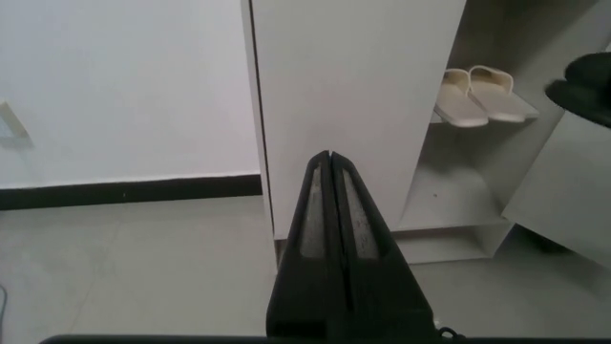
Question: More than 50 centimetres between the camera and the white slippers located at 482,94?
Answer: Yes.

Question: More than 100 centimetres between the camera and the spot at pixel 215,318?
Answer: No.

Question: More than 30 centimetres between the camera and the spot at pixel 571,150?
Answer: Yes.

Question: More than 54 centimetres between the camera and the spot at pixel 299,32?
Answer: No.

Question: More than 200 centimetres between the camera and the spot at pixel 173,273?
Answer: No.

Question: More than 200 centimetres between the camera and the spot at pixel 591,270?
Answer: No.

